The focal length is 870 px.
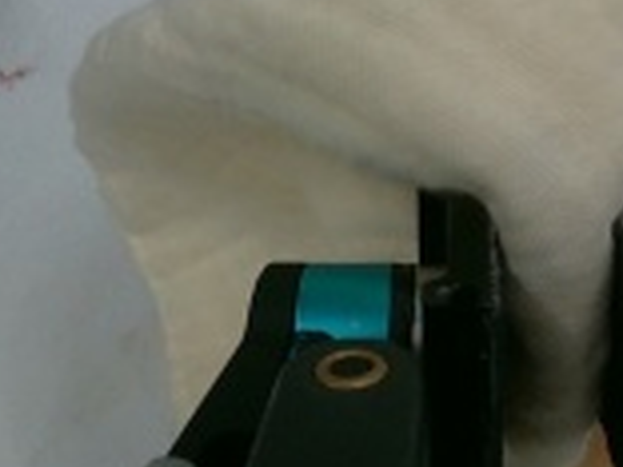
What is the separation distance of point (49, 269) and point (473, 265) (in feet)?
0.467

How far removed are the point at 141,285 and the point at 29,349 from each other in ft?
0.089

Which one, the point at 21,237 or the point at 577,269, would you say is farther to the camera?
the point at 21,237

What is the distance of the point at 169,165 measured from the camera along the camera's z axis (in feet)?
0.496

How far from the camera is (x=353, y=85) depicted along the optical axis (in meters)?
0.097

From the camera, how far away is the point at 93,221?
0.676ft

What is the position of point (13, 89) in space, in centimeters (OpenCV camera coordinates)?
(-7.5, -3.7, 23.6)

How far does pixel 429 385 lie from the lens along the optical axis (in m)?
0.079

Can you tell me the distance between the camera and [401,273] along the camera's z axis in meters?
0.087

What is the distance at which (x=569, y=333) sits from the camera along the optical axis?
91 mm

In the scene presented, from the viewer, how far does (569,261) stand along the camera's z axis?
89 mm

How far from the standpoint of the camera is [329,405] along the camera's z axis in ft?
0.217

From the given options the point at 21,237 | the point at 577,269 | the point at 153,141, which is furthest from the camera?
the point at 21,237

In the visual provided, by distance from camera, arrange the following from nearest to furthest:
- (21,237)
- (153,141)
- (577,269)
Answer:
(577,269)
(153,141)
(21,237)

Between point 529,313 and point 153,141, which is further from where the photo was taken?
point 153,141

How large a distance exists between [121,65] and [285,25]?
37 millimetres

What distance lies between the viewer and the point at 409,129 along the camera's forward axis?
0.094 m

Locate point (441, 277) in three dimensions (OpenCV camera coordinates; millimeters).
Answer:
(13, 4, 82)

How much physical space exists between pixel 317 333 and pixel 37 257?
0.138m

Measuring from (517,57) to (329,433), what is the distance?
49mm

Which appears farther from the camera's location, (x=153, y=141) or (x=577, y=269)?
(x=153, y=141)

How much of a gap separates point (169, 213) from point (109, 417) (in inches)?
1.77

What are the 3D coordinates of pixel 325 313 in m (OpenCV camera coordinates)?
(0.002, 0.008, 0.084)
